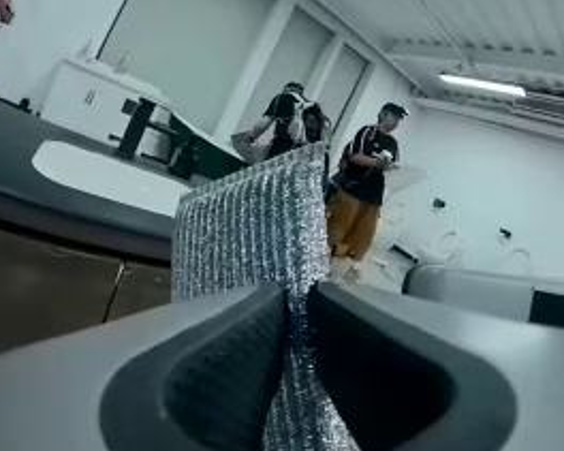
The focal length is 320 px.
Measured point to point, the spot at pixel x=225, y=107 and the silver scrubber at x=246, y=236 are 377.4 cm apart.
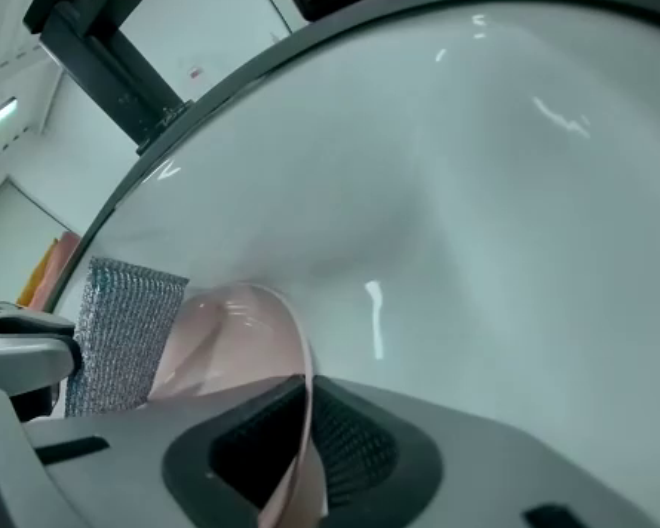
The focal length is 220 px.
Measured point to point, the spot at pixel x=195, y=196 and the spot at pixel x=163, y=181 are 3.0 cm apart.
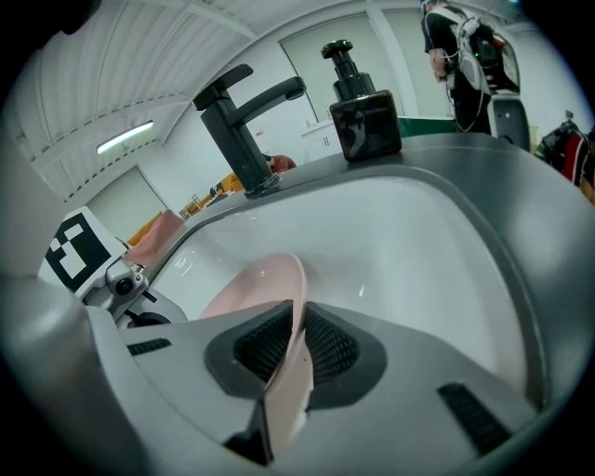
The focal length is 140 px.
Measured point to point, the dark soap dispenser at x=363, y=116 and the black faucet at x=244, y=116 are 14.4 cm apart.
